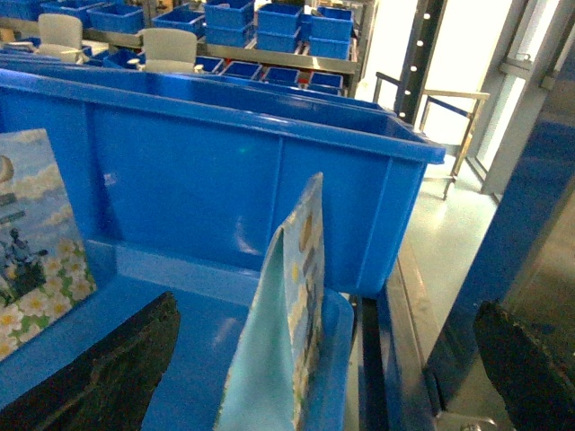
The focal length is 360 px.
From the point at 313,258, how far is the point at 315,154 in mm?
109

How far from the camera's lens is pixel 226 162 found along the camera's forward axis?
13.30 inches

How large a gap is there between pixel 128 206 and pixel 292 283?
0.847 ft

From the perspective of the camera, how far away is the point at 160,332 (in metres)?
0.09

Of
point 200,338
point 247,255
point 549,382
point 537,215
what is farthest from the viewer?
point 247,255

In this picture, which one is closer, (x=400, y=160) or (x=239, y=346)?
(x=239, y=346)

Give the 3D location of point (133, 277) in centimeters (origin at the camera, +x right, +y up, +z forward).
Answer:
(-17.1, -5.6, 38.1)

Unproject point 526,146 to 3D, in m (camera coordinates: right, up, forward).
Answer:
(0.122, 0.041, 0.186)

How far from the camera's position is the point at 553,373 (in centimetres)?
7.3

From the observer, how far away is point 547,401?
0.244 ft

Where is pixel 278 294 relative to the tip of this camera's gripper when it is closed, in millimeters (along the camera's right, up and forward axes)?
(-17, -15, 90)

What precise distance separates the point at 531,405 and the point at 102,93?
0.37 m

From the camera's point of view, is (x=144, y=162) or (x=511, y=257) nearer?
(x=511, y=257)

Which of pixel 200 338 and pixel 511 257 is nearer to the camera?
pixel 511 257

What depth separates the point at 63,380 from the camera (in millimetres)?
66

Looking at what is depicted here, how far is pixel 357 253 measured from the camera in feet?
1.18

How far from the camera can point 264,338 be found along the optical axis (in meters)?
0.20

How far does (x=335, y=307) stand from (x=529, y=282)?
19.0cm

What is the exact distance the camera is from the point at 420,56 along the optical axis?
0.71 m

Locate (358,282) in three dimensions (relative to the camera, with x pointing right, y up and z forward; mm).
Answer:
(68, -60, 372)

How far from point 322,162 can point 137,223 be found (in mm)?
209

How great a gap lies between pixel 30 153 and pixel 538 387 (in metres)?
0.34

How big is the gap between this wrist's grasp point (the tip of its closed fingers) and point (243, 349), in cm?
11.3

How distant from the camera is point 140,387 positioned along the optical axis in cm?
8.0

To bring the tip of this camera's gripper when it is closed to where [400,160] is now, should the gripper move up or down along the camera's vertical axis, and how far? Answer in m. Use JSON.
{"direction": "up", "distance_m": 0.079}

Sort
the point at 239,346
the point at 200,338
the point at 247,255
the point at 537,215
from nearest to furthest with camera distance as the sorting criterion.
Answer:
the point at 537,215, the point at 239,346, the point at 200,338, the point at 247,255

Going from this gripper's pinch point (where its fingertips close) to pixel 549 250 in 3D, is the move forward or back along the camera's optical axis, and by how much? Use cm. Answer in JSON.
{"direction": "forward", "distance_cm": 6.2}
